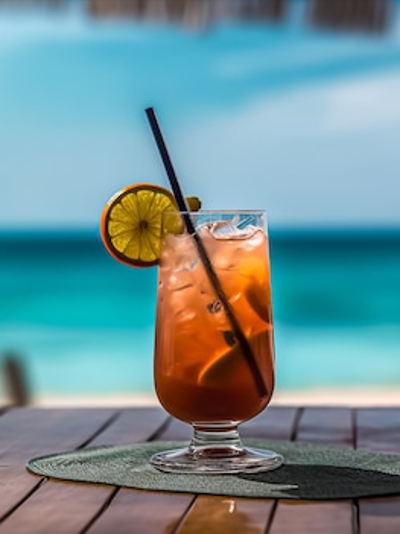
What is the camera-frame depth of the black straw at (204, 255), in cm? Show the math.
Edges: (146, 109), (263, 396)
Physical size across the line of sight: about 29.3 cm
Apparent size = sqrt((263 - 146)^2 + (396 - 109)^2) = 310 px
Focal length: about 1250 px
Depth = focal length * physical size / apparent size = 1250 * 29.3 / 310 = 118.1 cm
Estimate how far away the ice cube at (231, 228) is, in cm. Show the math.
Edges: (209, 230), (259, 228)
Physical size across the line of sight: about 4.8 cm
Apparent size = sqrt((259 - 209)^2 + (230 - 228)^2) = 50 px
Depth = focal length * physical size / apparent size = 1250 * 4.8 / 50 = 120.0 cm
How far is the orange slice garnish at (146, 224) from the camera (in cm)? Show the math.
Edges: (142, 182), (142, 267)
Physical size across the line of sight: about 8.2 cm
Apparent size = 267 - 182 = 85 px
Depth = focal length * physical size / apparent size = 1250 * 8.2 / 85 = 120.6 cm
